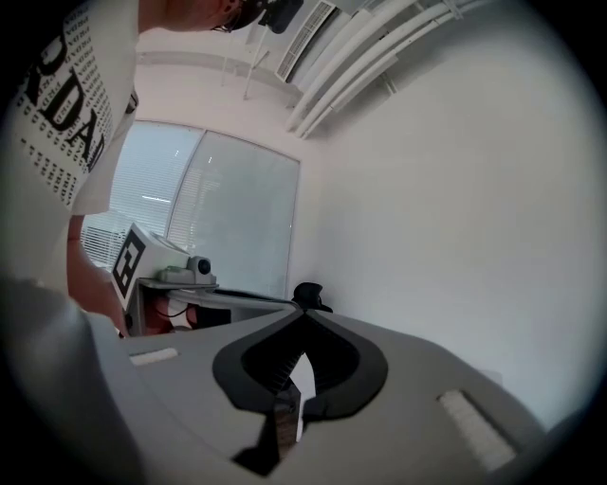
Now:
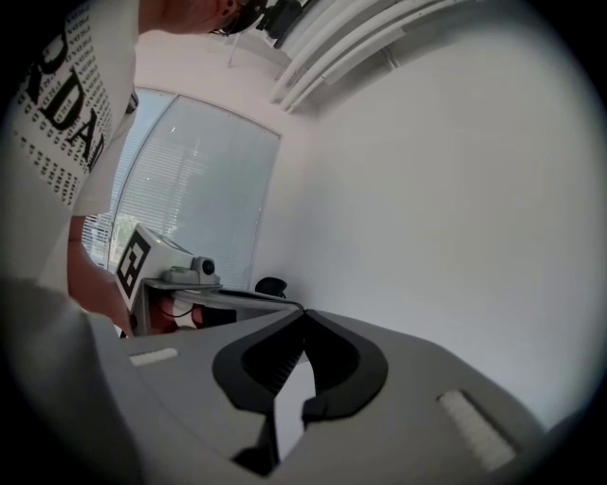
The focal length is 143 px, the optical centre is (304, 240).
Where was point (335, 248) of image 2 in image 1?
[358, 255]
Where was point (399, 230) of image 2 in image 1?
[406, 238]
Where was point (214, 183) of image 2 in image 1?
[252, 208]
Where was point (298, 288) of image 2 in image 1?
[331, 293]
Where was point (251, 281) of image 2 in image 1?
[289, 287]
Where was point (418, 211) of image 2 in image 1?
[419, 223]
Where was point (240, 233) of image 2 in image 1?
[277, 248]
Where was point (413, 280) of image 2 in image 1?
[419, 274]
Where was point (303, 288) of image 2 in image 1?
[336, 294]
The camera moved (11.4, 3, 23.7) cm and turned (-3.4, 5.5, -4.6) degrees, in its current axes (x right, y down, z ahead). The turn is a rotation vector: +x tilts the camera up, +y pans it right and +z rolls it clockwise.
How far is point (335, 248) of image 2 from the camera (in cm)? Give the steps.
In image 1: (358, 255)
Lens distortion: small
With the camera's turn undone = (358, 255) rotated by (3.4, -5.5, 4.6) degrees = (342, 250)
Parallax in x = 342 - 335 = 7 px, too small to triangulate
Depth by eye: about 83.6 cm
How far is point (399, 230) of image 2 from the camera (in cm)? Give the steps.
In image 1: (406, 238)
Lens distortion: too large to triangulate
Depth by eye: about 54.3 cm
